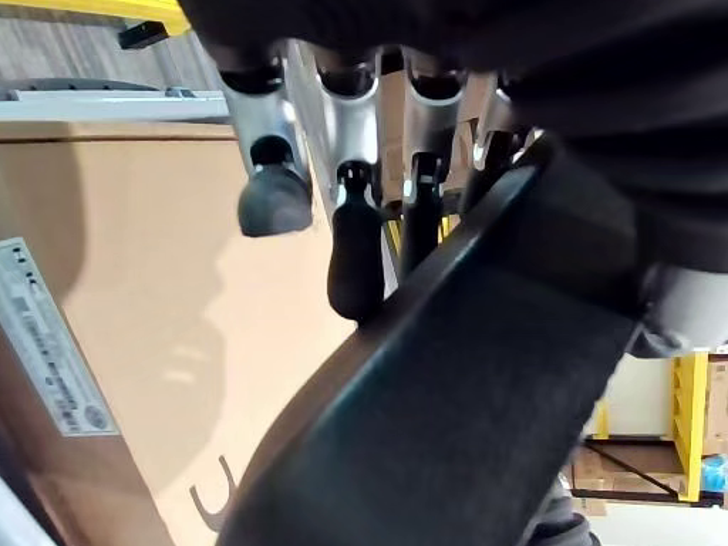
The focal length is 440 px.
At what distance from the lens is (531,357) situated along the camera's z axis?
0.092 metres

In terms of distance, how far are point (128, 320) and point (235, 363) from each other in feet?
0.288

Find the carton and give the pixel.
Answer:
[118,297]

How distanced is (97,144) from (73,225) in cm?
5.1

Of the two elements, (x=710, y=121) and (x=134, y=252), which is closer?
(x=710, y=121)

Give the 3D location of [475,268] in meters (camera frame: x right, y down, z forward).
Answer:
(0.025, -0.001, 0.100)

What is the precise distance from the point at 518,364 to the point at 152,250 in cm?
26.1

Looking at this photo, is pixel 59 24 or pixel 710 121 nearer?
pixel 710 121

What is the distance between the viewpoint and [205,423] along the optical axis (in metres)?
0.313

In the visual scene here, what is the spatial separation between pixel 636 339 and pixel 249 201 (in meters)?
0.096

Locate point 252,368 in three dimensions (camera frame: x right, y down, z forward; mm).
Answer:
(-89, 77, 356)

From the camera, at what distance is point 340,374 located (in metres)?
0.096

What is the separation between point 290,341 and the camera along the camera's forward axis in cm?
40.7

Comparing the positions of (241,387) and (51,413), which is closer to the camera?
(51,413)

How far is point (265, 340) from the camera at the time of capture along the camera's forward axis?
37.6 cm

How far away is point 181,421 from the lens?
298 millimetres

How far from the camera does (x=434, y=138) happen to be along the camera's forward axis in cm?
13.7

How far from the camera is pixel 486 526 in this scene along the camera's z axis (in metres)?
0.077
